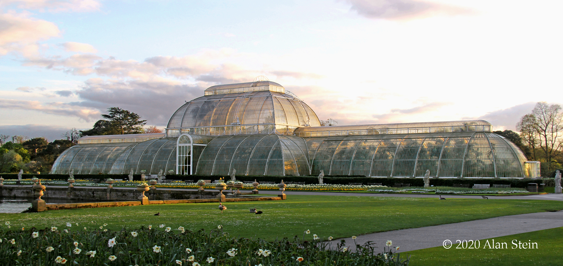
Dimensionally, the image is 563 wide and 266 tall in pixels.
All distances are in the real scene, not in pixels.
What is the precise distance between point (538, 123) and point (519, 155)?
83.7 ft

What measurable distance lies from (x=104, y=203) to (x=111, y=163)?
43844 mm

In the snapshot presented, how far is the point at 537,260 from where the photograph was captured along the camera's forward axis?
962cm

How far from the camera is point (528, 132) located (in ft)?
226

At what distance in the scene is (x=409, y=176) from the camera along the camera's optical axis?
49.8 meters

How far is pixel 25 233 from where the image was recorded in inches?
460

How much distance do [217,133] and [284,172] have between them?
17195 millimetres

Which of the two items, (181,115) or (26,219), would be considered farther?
(181,115)

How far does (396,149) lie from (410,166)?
3.20m

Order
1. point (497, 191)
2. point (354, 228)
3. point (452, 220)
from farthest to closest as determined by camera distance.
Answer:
point (497, 191)
point (452, 220)
point (354, 228)

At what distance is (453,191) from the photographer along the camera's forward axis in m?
36.5

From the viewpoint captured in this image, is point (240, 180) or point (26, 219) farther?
point (240, 180)

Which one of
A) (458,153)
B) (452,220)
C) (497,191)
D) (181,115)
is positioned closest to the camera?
(452,220)

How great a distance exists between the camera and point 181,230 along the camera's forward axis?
33.1 ft

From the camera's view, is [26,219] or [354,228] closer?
[354,228]

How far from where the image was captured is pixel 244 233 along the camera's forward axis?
13.3m

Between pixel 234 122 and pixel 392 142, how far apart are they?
2289 cm

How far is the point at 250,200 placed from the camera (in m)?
29.0

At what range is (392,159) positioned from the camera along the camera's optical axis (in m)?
52.2

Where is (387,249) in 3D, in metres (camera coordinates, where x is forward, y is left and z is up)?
(10.92, -2.52, -2.78)

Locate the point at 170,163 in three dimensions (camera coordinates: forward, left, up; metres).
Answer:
(59.72, 14.51, -3.98)

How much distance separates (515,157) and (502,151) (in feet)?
4.28

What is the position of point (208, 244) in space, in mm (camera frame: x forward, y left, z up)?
(9648, 1534, -2347)
